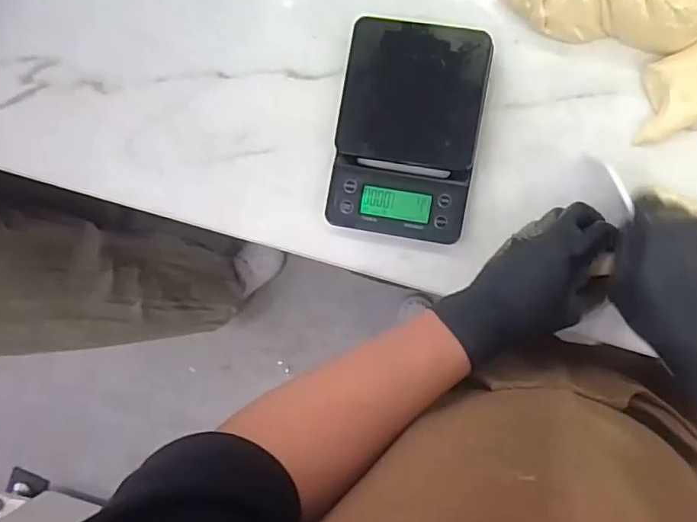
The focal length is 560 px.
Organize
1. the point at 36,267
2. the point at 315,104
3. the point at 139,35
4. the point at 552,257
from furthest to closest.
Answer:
the point at 36,267 → the point at 139,35 → the point at 315,104 → the point at 552,257

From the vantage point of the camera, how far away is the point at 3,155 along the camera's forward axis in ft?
2.133

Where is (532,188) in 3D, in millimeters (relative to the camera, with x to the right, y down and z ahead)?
(172, -68, 495)

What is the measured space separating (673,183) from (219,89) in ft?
1.456

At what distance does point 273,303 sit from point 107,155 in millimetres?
994

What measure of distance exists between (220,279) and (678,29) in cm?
112.5

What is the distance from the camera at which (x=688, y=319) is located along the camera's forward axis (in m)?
0.318

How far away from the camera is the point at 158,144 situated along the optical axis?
0.602m

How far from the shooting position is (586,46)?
48.8 cm

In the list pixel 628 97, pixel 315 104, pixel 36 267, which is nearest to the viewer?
pixel 628 97

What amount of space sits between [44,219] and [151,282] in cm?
28.0

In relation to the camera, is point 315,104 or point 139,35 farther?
point 139,35

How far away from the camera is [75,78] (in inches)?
24.95

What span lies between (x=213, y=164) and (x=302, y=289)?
97.6cm

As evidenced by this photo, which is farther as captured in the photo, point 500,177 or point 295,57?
point 295,57

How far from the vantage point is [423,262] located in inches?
19.85

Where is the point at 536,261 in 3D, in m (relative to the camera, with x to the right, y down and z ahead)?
(0.151, 0.000, 0.424)

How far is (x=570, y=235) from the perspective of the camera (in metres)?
0.414

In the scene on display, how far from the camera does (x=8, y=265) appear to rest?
37.14 inches

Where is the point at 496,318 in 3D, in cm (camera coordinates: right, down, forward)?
(11.9, 4.6, 42.8)

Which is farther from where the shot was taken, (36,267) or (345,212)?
(36,267)

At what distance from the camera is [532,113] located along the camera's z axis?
0.497 m

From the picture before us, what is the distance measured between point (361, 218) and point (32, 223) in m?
0.645
